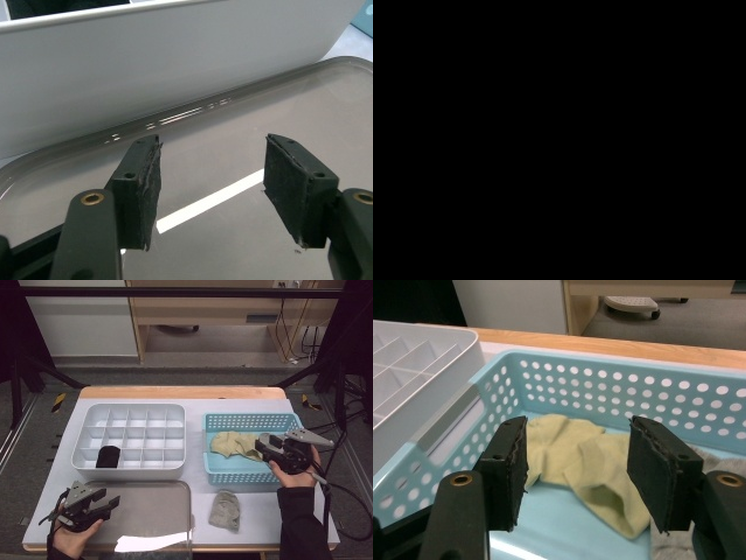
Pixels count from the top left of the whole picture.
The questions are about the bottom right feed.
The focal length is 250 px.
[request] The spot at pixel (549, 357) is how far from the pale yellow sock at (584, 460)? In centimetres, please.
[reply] Just about 11.1 centimetres.
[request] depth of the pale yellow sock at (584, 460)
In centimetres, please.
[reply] Somewhere near 24.1 centimetres.
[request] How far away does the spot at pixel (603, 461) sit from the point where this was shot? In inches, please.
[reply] I'd say 8.9 inches.
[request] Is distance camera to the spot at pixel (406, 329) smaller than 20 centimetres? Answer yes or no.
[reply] No.
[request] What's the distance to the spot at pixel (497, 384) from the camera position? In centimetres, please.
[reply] About 27.3 centimetres.
